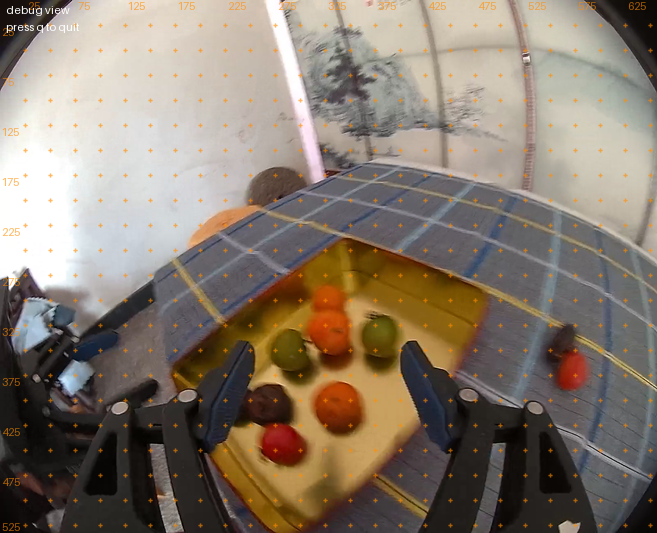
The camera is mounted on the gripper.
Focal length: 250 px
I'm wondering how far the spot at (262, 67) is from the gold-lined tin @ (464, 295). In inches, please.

roughly 72.9 in

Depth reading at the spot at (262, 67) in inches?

roughly 48.2 in

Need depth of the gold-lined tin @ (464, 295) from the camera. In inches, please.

roughly 8.0 in

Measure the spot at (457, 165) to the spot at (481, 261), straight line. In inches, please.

roughly 36.0 in

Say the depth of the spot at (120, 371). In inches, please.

roughly 41.9 in

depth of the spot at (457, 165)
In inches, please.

roughly 37.4 in

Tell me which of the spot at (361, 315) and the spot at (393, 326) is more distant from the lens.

the spot at (361, 315)

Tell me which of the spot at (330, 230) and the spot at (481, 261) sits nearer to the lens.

the spot at (481, 261)

